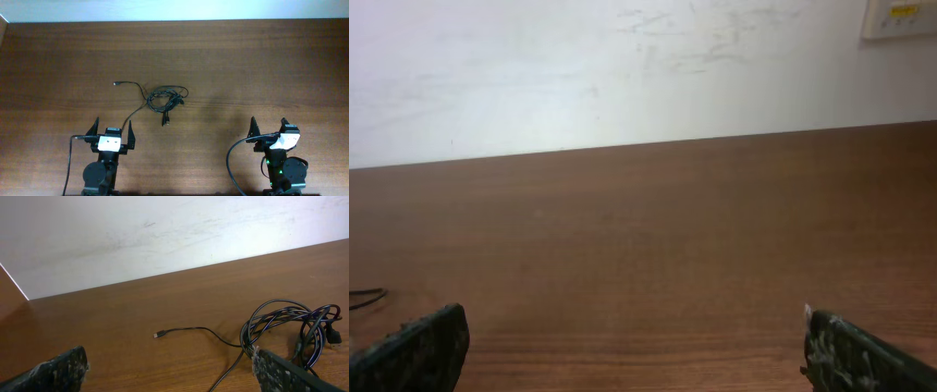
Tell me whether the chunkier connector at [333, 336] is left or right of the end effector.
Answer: right
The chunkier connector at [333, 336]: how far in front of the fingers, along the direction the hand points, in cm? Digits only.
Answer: 13.5
